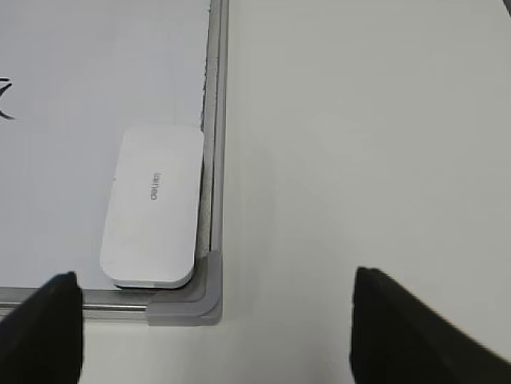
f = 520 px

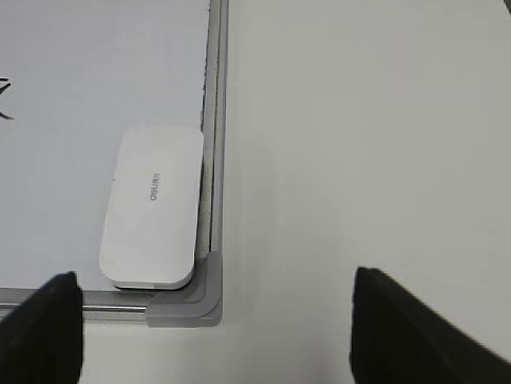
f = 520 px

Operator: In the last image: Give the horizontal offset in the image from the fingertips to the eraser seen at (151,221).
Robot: Left by 38 millimetres.
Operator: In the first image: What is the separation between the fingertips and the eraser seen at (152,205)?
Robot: Approx. 246 millimetres.
